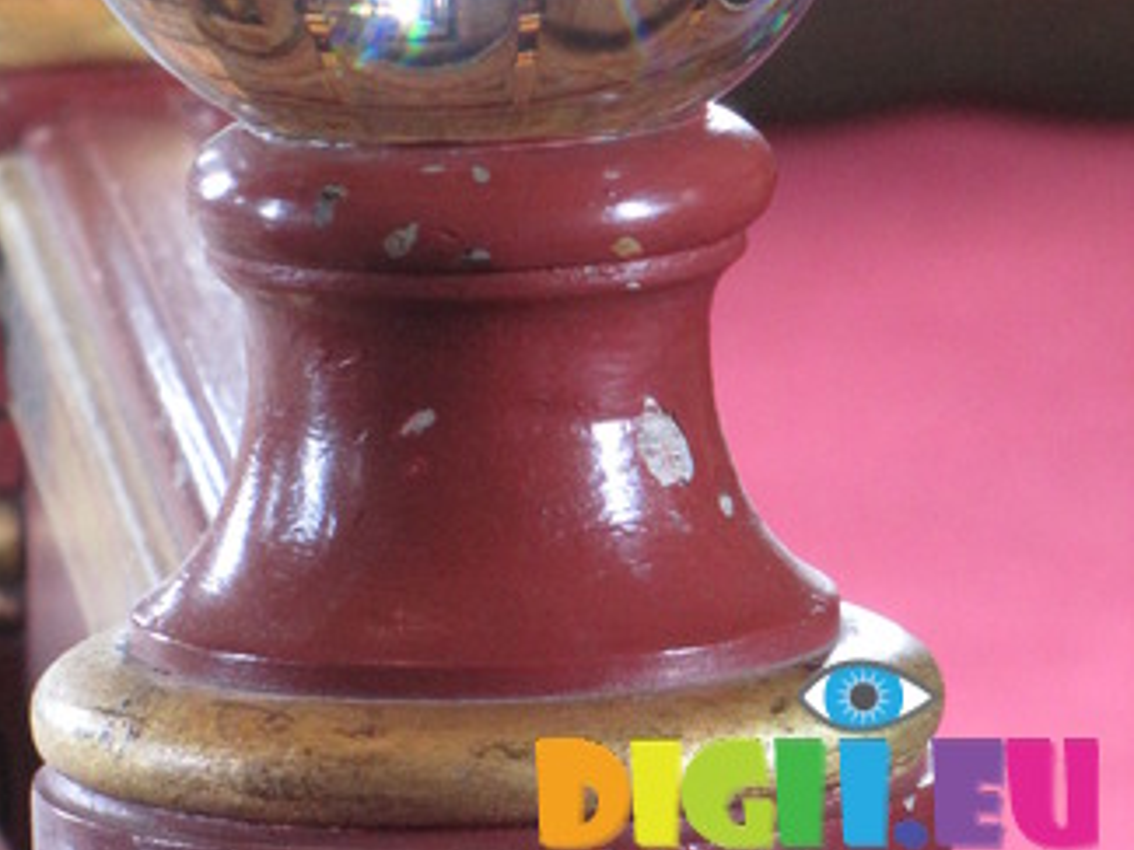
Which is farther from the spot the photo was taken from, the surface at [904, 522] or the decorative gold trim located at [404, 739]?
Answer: Seen from the camera, of the surface at [904, 522] and the decorative gold trim located at [404, 739] the further one is the surface at [904, 522].
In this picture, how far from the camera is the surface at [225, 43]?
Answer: In this image, the depth of the surface at [225, 43] is roughly 737 millimeters.
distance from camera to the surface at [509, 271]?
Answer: In camera coordinates, the surface at [509, 271] has a depth of 729 millimeters.
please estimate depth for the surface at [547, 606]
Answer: From where the picture was taken, the surface at [547, 606] is about 728 millimeters away.
